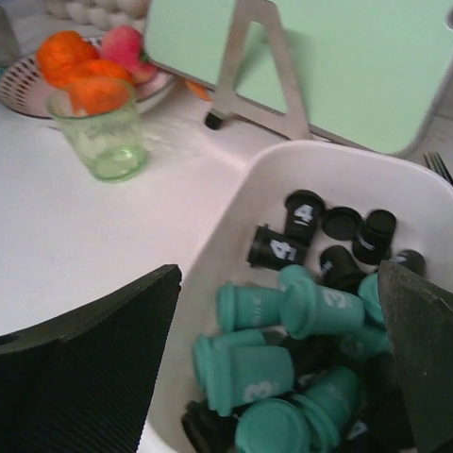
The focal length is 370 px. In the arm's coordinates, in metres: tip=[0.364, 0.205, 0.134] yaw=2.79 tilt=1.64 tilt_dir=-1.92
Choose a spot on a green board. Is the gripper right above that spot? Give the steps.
Green board: pixel (375, 60)
Going straight down, the gripper lands at: (267, 350)
Gap right in the picture ≈ 0.085 m
Gap up in the picture ≈ 0.222 m
Picture right, in the arm's axes = (cos(yaw), sin(yaw)) = (cos(2.79), sin(2.79)) = (-0.939, 0.344)
Picture up, in the arm's axes = (-sin(yaw), cos(yaw)) = (-0.344, -0.939)
Move = gap right × picture right + gap up × picture up = 0.085 × (-0.939, 0.344) + 0.222 × (-0.344, -0.939) = (-0.156, -0.179) m
Goal = tip + move = (0.364, 0.205) + (-0.156, -0.179) = (0.208, 0.026) m
Distance to move = √((-0.156)² + (-0.179)²) = 0.237 m
Lined up (within 0.02 m)? 0.237 ≥ 0.02, so no
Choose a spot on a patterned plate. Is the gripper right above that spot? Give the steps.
Patterned plate: pixel (23, 90)
Going straight down, the gripper lands at: (267, 350)
Gap right in the picture ≈ -0.297 m
Gap up in the picture ≈ 0.326 m
Picture right, in the arm's axes = (cos(yaw), sin(yaw)) = (cos(2.79), sin(2.79)) = (-0.939, 0.344)
Picture up, in the arm's axes = (-sin(yaw), cos(yaw)) = (-0.344, -0.939)
Move = gap right × picture right + gap up × picture up = -0.297 × (-0.939, 0.344) + 0.326 × (-0.344, -0.939) = (0.167, -0.408) m
Goal = tip + move = (0.364, 0.205) + (0.167, -0.408) = (0.531, -0.203) m
Distance to move = √(0.167² + (-0.408)²) = 0.441 m
Lined up (within 0.02 m)? 0.441 ≥ 0.02, so no
